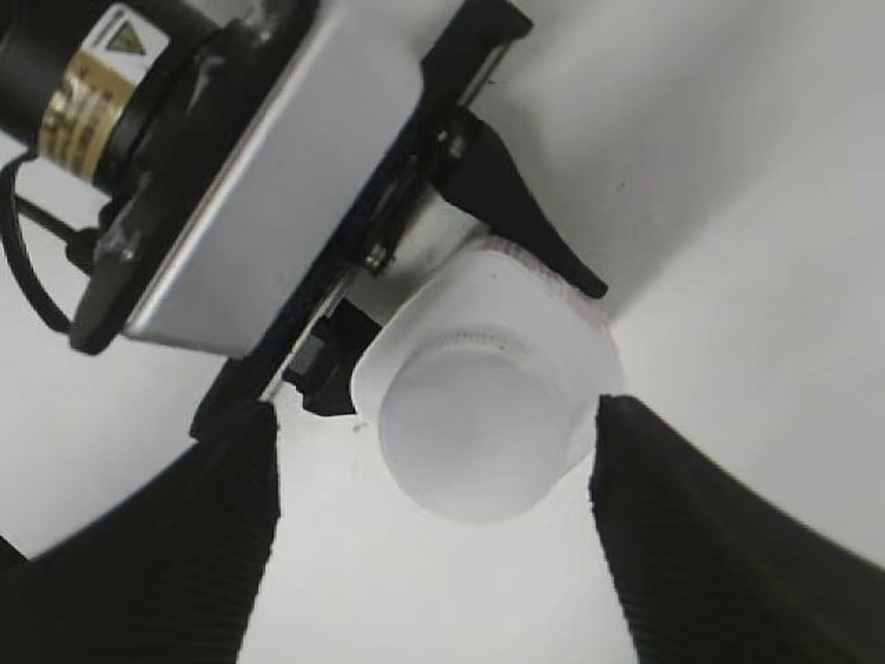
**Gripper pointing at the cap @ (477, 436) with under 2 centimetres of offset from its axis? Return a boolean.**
True

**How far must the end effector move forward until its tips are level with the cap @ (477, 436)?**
0.011 metres.

